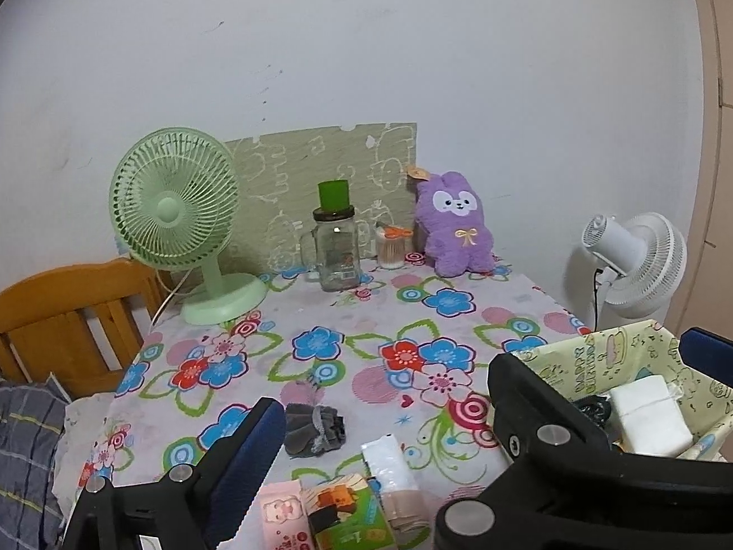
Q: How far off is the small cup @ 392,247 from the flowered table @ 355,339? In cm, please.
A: My estimate is 24.8 centimeters.
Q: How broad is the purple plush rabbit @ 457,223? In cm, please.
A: That'd be about 11.4 centimeters.
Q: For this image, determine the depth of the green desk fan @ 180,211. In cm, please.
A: I'd say 37.5 centimeters.
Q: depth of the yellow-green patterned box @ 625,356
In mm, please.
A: Its depth is about 313 millimeters.
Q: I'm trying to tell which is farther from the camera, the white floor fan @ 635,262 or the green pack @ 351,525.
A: The white floor fan is the farther one.
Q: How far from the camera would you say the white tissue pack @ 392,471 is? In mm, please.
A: Depth: 267 millimeters.
